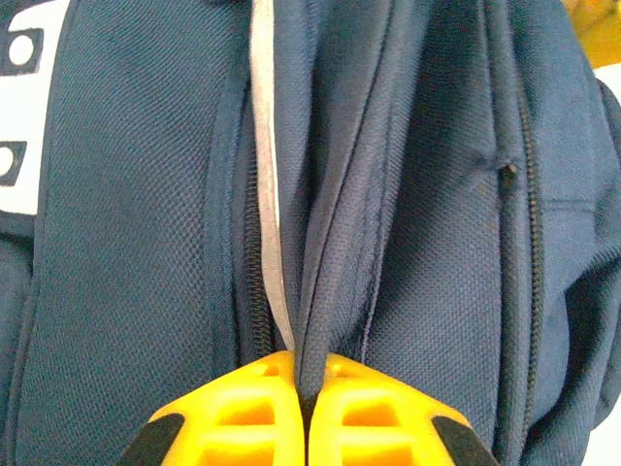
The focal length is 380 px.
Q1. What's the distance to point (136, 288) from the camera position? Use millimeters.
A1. 113 mm.

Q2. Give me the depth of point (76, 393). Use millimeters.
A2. 117 mm.

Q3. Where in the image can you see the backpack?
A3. (146, 243)

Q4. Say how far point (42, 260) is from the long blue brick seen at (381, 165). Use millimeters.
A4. Not found.

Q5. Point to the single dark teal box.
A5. Not visible.

